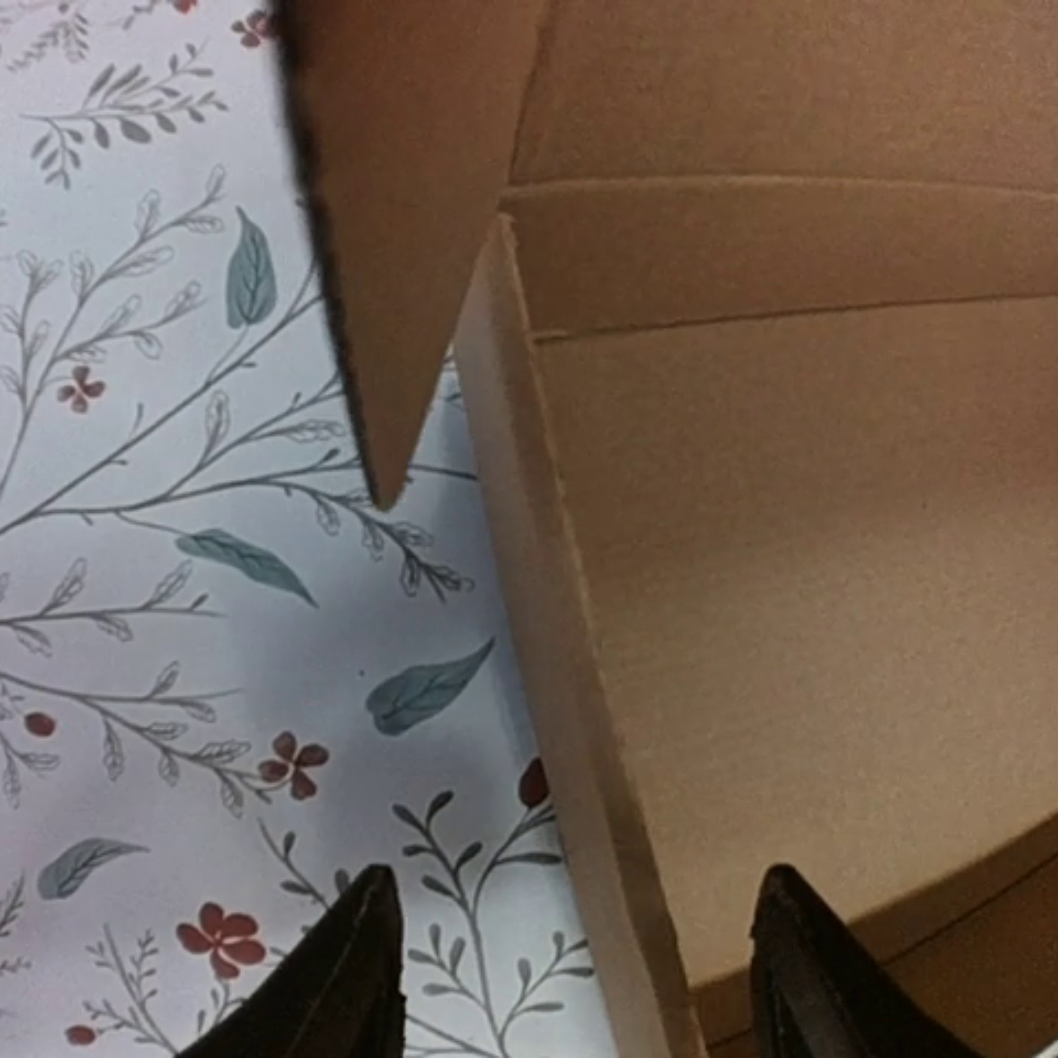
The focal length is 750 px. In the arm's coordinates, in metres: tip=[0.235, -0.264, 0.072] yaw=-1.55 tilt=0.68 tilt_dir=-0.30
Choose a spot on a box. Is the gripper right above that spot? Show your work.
Box: pixel (865, 320)
Where the gripper would land: (503, 816)
Offset right in the picture ≈ 0.091 m
Offset up in the picture ≈ 0.122 m
Picture right, in the arm's axes = (cos(yaw), sin(yaw)) = (cos(-1.55), sin(-1.55)) = (0.021, -1.000)
Picture up, in the arm's axes = (-sin(yaw), cos(yaw)) = (1.000, 0.021)
Move = offset right * picture right + offset up * picture up = 0.091 * (0.021, -1.000) + 0.122 * (1.000, 0.021) = (0.124, -0.088) m
New position = tip + move = (0.235, -0.264) + (0.124, -0.088) = (0.359, -0.352) m
Distance to move = sqrt(0.124^2 + (-0.088)^2) = 0.152 m
Lined up (within 0.02 m)? 0.152 >= 0.02, so no
